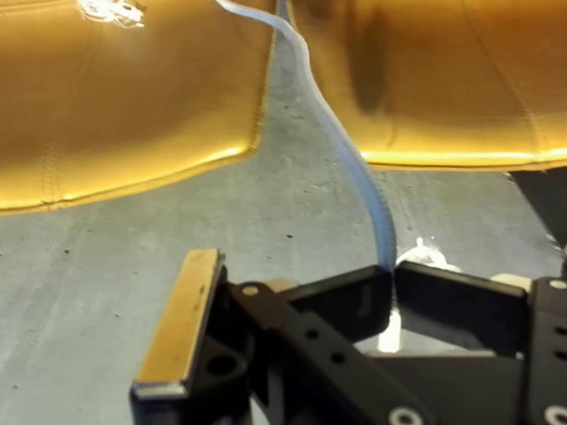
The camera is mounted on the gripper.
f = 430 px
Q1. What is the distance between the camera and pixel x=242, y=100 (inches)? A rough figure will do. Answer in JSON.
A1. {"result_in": 15}

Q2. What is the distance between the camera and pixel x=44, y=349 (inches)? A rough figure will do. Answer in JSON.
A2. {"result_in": 17}

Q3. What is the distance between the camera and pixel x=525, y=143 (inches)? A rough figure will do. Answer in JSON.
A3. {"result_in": 14}

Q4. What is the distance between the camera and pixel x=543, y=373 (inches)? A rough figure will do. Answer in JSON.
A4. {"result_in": 3}

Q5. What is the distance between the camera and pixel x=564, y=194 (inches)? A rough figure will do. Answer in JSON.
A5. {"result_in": 18}

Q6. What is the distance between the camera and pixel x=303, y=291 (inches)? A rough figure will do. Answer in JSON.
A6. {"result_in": 5}

